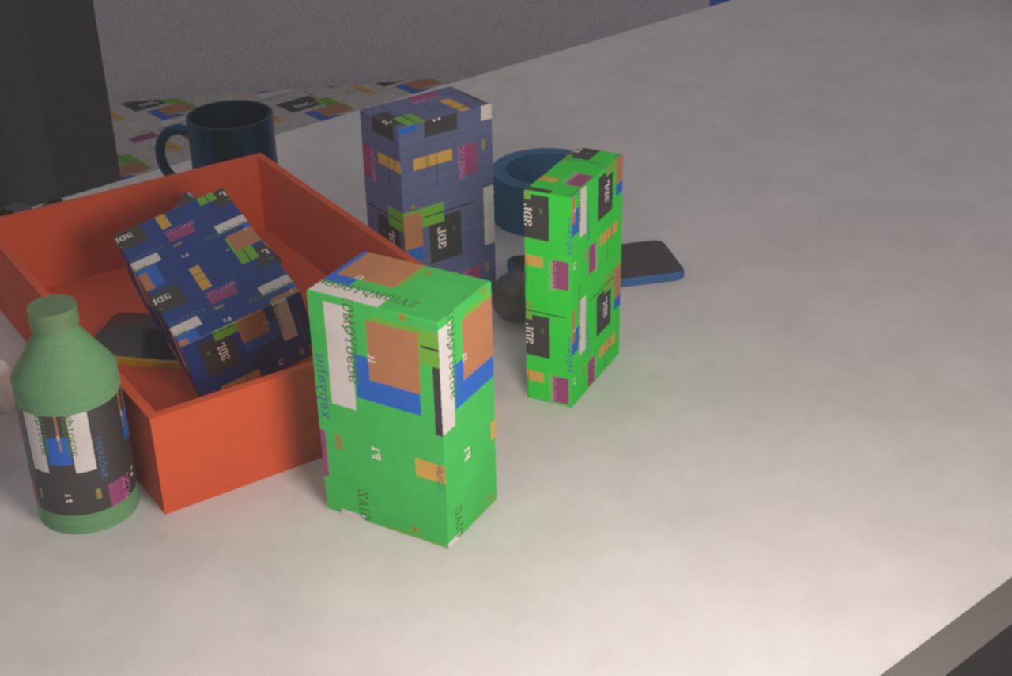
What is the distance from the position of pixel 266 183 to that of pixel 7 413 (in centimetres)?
34.8

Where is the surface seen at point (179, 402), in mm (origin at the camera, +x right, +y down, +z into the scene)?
(-245, 48, 1095)

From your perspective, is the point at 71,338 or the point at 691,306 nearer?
the point at 71,338

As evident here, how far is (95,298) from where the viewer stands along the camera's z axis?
1.248 metres

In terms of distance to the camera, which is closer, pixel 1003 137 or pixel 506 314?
pixel 506 314

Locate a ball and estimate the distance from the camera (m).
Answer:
[510, 297], 1.174 m

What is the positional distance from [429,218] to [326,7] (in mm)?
3098

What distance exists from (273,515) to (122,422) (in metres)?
0.116

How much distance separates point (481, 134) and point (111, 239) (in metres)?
0.350

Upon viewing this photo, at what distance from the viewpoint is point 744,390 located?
1099 millimetres

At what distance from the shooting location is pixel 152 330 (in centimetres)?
117.8

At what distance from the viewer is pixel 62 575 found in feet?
3.015

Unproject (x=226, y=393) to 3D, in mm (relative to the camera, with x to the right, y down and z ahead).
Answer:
(-185, 37, 964)

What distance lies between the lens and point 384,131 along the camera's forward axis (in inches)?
45.40

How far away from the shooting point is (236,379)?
1088mm

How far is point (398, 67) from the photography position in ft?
13.965

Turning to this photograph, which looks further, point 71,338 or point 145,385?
point 145,385

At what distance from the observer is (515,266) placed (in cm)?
127.4
